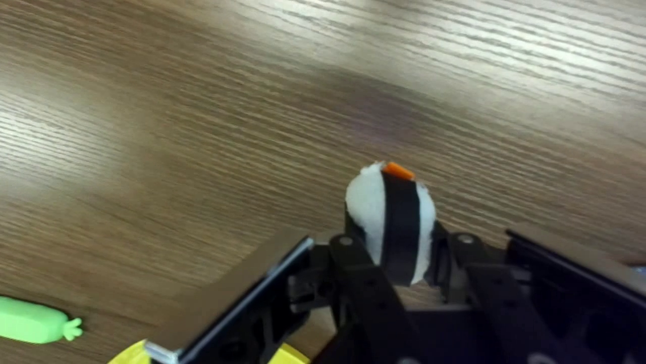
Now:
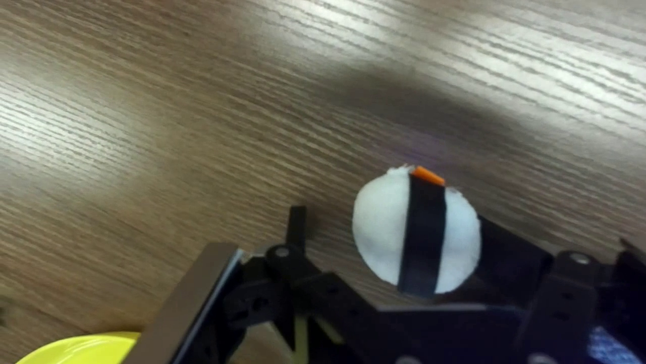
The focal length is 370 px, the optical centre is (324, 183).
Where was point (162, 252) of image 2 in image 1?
[223, 259]
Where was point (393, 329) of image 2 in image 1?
on the gripper
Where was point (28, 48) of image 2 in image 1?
[92, 97]
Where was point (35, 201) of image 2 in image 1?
[106, 226]
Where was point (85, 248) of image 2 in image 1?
[154, 262]
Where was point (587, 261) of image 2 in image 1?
on the gripper
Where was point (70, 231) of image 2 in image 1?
[140, 248]
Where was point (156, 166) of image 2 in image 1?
[214, 190]
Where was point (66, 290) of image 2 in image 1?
[139, 297]
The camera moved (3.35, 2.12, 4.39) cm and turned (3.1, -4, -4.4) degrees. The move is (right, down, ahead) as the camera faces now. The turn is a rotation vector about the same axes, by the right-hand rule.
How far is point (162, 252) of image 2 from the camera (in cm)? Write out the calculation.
In image 1: (223, 259)
Lens distortion: small
With the camera's turn undone = (223, 259) rotated by (-3.1, 4, 4.4) degrees = (243, 272)
Disparity in x = 243 - 162 = 81 px
Pixels from centre = 243 - 324 = -81 px
Depth = (focal length * move right - pixels from centre * move ahead) / disparity = (370 * 3.35 - (-81) * 4.39) / 81 = (1239.5 - (-355.59)) / 81 = 1595.09 / 81 = 19.7 cm
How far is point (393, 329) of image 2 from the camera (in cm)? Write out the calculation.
In image 1: it moves with the camera, so can't triangulate
Depth by eye: about 7.7 cm
